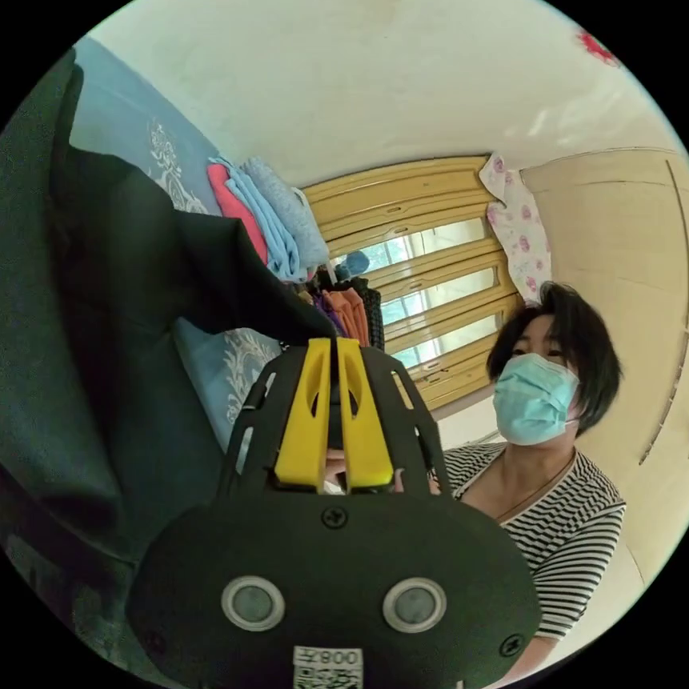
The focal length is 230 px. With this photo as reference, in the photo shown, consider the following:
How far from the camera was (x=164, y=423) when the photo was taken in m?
0.124

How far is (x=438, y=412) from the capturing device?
154.4cm

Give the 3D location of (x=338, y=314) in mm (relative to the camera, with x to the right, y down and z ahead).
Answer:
(-13, -76, 554)

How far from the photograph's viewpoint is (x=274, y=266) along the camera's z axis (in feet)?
1.400

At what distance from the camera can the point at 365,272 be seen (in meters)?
1.166

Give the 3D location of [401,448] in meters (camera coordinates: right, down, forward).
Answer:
(0.019, 0.034, 0.068)

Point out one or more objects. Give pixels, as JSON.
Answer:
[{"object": "jacket", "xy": [66, 318]}]

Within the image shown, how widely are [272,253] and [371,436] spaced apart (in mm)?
411

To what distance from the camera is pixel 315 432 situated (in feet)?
0.237

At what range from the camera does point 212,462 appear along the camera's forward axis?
0.156m

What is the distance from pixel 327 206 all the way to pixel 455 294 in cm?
90.2

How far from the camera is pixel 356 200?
39.99 inches

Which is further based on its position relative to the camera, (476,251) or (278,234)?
(476,251)

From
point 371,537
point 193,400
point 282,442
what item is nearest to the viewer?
point 371,537

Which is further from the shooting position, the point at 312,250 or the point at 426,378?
the point at 426,378

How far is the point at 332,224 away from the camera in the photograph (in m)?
1.039

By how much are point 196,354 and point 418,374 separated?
138.7 cm

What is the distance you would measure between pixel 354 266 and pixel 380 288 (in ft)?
0.612
